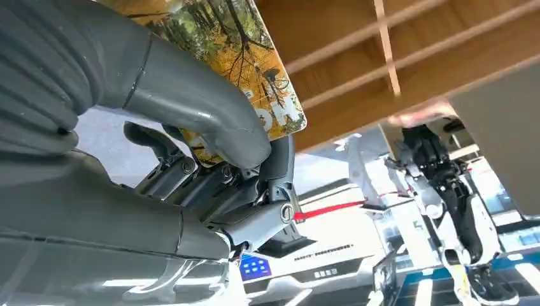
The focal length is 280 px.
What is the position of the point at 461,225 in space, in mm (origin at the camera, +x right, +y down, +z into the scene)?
(1201, 446, 1716)

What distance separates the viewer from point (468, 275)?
169.3 cm

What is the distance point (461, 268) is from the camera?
1666mm

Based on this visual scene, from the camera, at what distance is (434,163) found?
1.88 meters

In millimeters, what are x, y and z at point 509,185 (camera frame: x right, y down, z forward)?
(205, 26, 234)

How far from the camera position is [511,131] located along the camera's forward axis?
0.805 feet

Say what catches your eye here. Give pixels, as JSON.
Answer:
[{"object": "card", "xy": [237, 45]}]

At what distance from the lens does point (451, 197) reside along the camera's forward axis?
69.60 inches

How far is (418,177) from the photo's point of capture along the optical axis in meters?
1.81

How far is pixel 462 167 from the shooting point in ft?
6.15

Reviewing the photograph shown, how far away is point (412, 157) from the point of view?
1868mm
